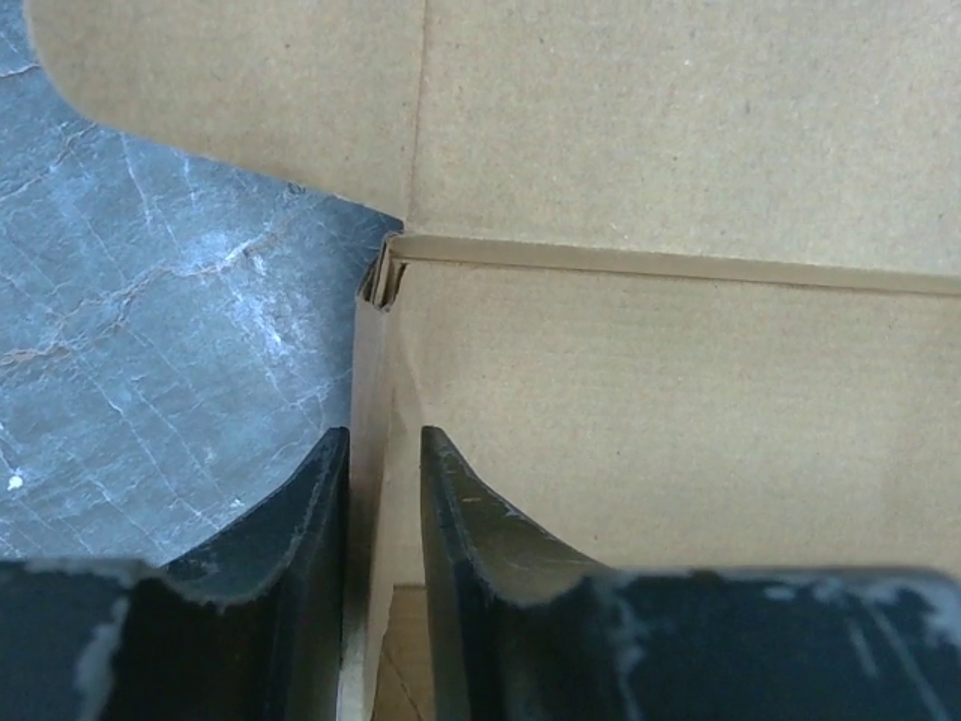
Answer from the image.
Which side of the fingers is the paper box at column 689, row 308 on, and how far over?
I'd say 7.2 cm right.
